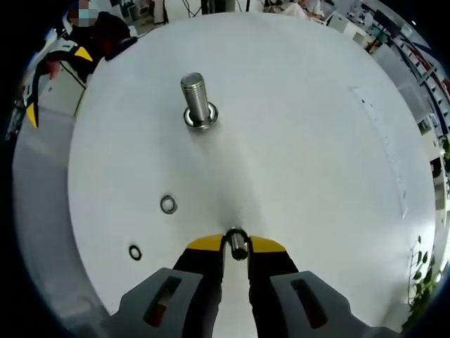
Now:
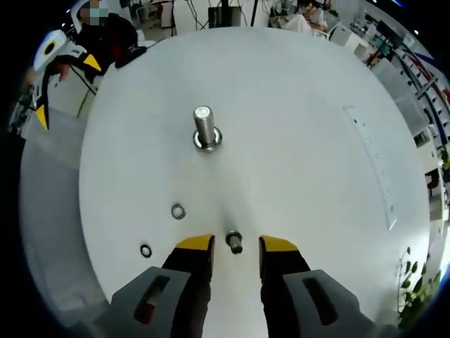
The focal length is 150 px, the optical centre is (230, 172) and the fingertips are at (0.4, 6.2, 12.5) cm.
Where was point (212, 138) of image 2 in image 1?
[206, 114]
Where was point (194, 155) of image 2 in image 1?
[185, 136]
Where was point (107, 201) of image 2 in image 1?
[94, 198]
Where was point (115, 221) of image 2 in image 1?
[103, 219]
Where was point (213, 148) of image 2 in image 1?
[207, 126]
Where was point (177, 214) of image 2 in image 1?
[167, 208]
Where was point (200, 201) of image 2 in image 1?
[193, 191]
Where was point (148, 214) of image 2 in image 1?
[136, 209]
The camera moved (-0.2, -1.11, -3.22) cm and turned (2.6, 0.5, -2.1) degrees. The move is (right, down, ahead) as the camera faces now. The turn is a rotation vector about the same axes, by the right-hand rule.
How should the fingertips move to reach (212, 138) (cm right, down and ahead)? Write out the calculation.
Same point in image 1: (206, 114)
Lens distortion: too large to triangulate
Depth ~ 17.2 cm
Right of the camera = (x - centre x) * depth / focal length = (212 - 230) * 17.2 / 150 = -2.1 cm
Down from the camera = (y - centre y) * depth / focal length = (138 - 172) * 17.2 / 150 = -3.9 cm
Offset = (right, down, depth) - fingertips = (-2.1, -3.9, 17.2) - (0.4, 6.2, 12.5) = (-2.5, -10.1, 4.7) cm
Would closing now pinch that exact spot? no
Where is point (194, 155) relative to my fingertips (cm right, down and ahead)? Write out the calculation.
Same point in image 1: (185, 136)
Lens distortion: too large to triangulate
Depth ~ 19.3 cm
Right of the camera = (x - centre x) * depth / focal length = (194 - 230) * 19.3 / 150 = -4.6 cm
Down from the camera = (y - centre y) * depth / focal length = (155 - 172) * 19.3 / 150 = -2.2 cm
Offset = (right, down, depth) - fingertips = (-4.6, -2.2, 19.3) - (0.4, 6.2, 12.5) = (-5.0, -8.4, 6.8) cm
Would closing now pinch that exact spot? no
